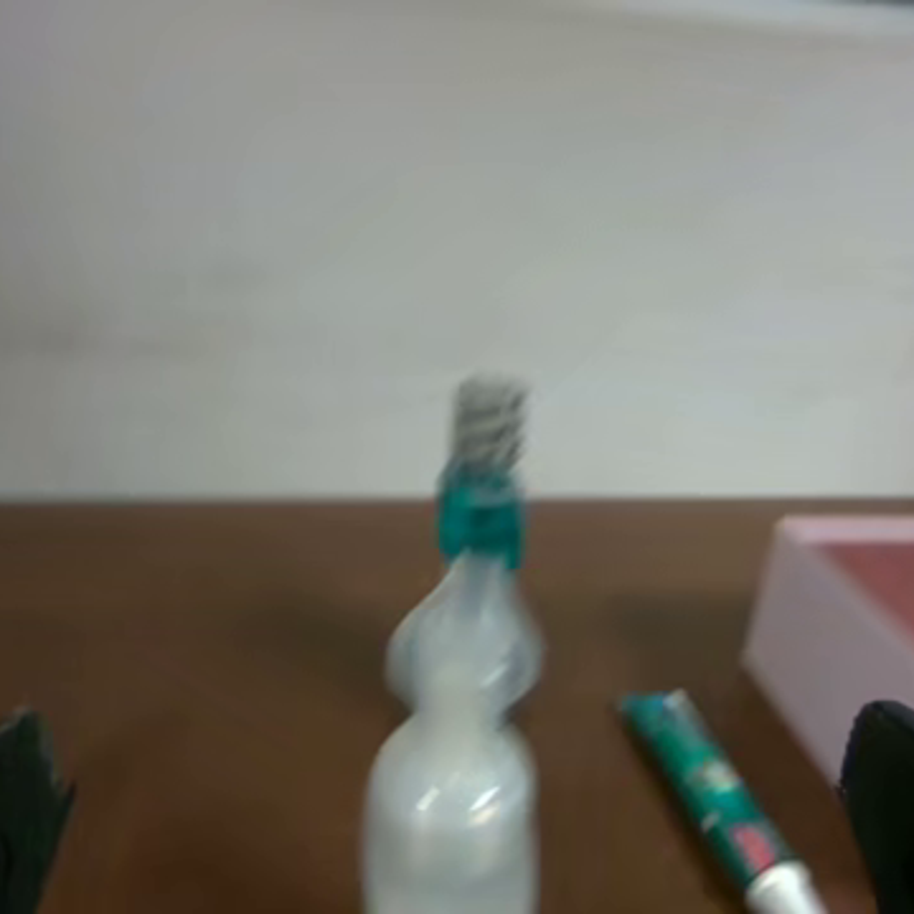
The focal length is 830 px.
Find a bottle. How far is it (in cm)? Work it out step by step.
Location: (450, 846)
Edges: (369, 781), (534, 781)
Size in the image = 534 - 369 = 165 px
Actual size ≈ 4.3 cm
Distance from the camera = focal length × actual size / size in the image = 830 × 4.3 / 165 = 21.6 cm
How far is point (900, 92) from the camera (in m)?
0.598
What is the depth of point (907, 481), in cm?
73.3
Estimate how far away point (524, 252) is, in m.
0.600
